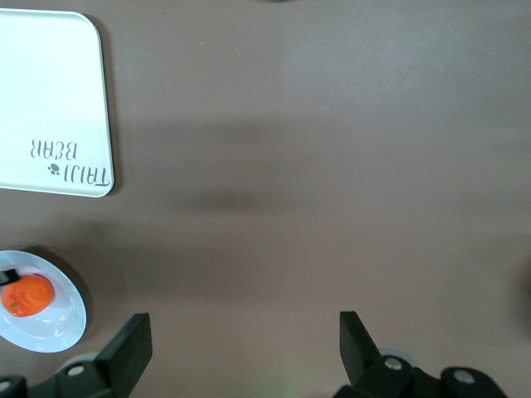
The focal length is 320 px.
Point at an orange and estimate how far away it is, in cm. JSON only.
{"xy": [26, 296], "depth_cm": 55.0}
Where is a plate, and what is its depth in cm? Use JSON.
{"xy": [54, 329], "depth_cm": 60.7}
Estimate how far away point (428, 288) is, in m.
0.50
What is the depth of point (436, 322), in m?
0.52
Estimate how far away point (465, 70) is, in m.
0.40
